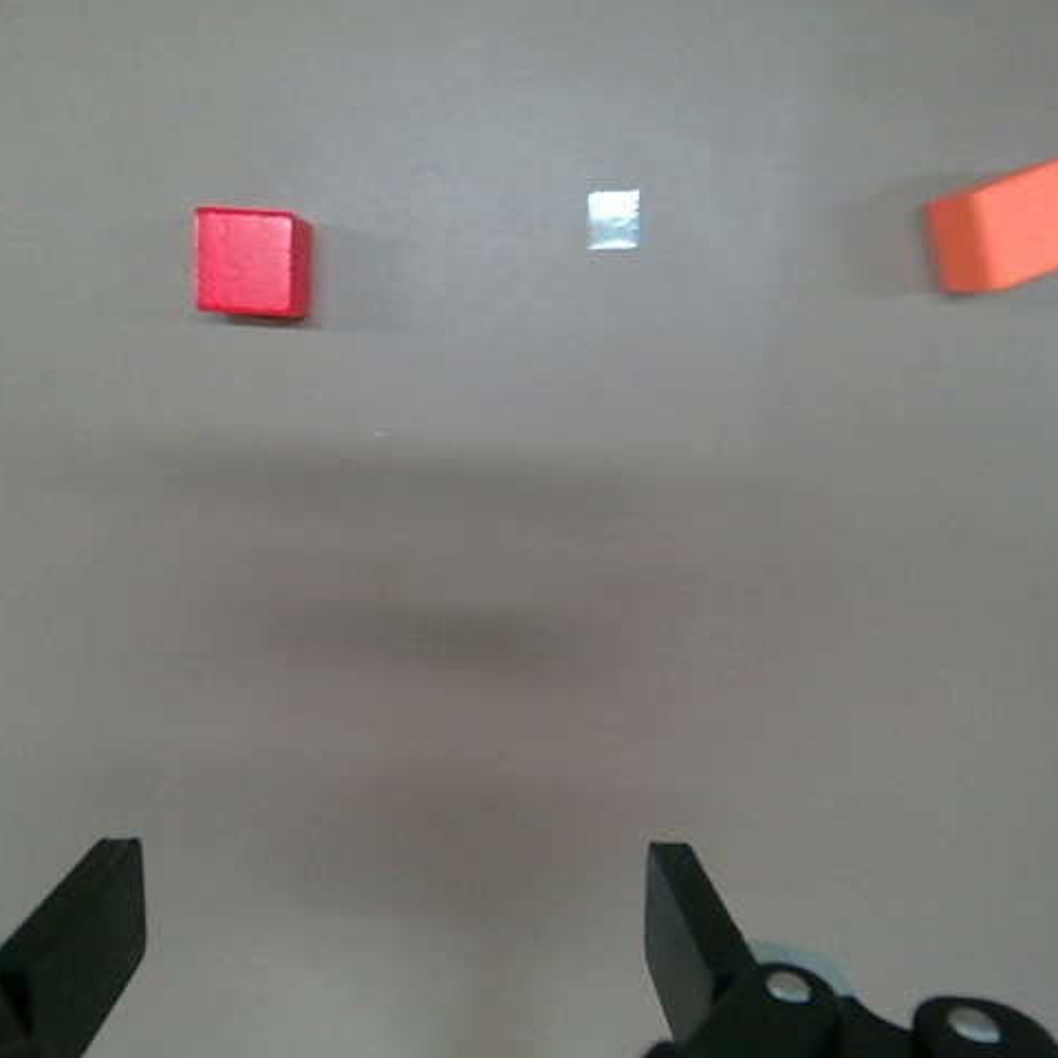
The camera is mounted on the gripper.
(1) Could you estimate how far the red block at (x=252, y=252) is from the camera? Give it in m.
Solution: about 0.424 m
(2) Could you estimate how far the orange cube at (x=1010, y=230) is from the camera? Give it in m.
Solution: about 0.411 m
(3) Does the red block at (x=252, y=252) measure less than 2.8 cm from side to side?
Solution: nope
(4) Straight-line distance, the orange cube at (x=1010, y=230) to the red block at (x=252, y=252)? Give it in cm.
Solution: about 37.1 cm
